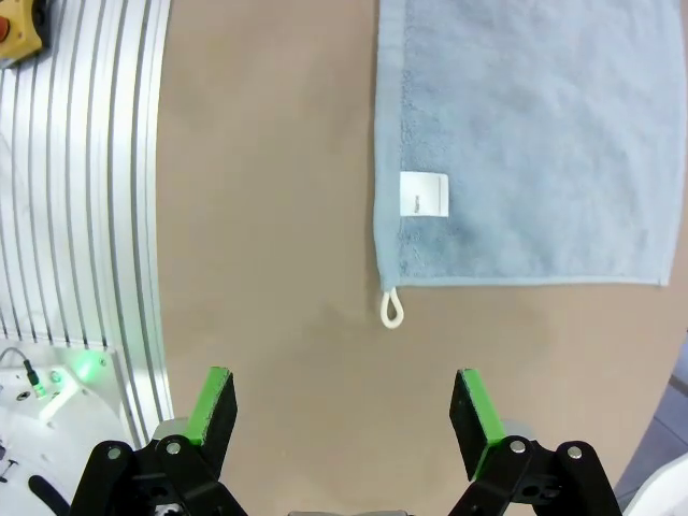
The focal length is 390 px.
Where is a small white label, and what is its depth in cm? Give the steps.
Position in the image: (425, 195)
Endpoints: (424, 172), (424, 215)
Size in the image = 215 − 172 = 43 px
Physical size ≈ 3.1 cm
Depth = focal length × physical size / size in the image = 390 × 3.1 / 43 = 28.1 cm
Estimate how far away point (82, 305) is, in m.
0.393
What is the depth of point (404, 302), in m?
0.290
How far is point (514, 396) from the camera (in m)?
0.333
